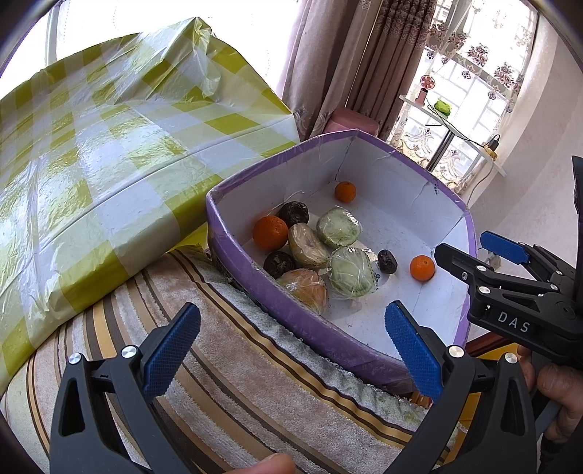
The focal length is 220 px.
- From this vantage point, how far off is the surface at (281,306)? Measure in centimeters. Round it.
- Around 14cm.
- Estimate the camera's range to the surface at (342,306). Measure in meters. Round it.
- Roughly 0.26m from the viewpoint.
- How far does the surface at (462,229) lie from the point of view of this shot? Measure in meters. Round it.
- Close to 0.28m.
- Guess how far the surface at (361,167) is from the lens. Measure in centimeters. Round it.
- Depth: 38cm.
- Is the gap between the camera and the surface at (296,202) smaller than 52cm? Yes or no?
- yes
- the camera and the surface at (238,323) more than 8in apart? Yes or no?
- no
